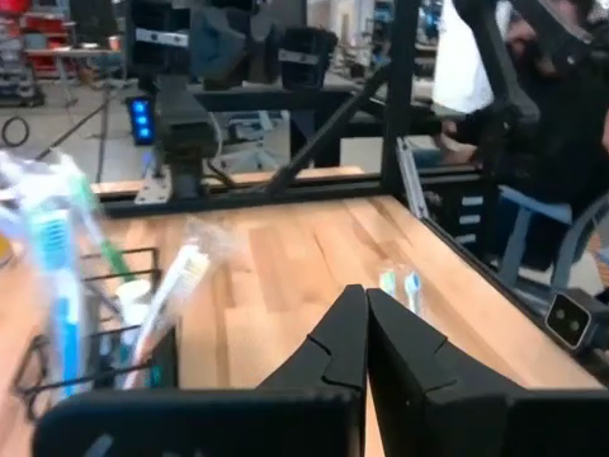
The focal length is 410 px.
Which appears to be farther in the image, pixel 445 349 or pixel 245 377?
pixel 245 377

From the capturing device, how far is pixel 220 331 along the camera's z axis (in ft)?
1.404

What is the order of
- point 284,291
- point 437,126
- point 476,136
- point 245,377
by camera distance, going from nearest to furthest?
point 245,377 < point 284,291 < point 476,136 < point 437,126

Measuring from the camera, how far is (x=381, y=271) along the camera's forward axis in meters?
0.533

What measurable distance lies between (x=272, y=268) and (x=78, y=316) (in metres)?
0.311

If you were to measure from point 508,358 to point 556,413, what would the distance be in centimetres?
41.1

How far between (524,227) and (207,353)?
73.0 cm

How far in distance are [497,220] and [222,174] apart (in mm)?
567

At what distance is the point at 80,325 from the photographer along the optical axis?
244 mm

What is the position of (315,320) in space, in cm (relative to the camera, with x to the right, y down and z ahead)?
(1.2, 9.9, 44.3)

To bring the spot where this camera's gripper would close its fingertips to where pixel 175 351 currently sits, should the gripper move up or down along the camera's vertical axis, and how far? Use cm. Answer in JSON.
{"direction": "down", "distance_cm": 9.4}

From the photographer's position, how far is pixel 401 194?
2.485 ft

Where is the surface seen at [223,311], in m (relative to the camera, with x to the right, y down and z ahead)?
(-0.088, 0.092, 0.458)

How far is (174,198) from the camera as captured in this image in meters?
0.697

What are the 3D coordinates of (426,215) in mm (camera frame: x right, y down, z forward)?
(206, -22, 678)

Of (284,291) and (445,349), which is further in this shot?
(284,291)

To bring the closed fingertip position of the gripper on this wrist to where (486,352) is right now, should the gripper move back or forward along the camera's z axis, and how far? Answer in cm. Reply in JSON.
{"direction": "forward", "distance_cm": 28.7}

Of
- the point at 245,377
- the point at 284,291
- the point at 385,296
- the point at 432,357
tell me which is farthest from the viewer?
the point at 284,291

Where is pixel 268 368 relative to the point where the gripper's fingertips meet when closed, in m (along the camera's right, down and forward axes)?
(-0.049, 0.110, 0.273)

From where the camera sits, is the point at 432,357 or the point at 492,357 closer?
the point at 432,357

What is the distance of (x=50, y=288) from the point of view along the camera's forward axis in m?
0.231

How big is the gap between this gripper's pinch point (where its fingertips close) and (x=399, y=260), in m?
0.459

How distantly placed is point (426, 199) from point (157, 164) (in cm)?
49.3

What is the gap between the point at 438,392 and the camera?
0.056 metres

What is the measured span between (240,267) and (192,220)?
17.3 cm

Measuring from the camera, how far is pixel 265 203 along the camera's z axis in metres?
0.725

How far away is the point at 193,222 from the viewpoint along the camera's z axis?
66.0cm
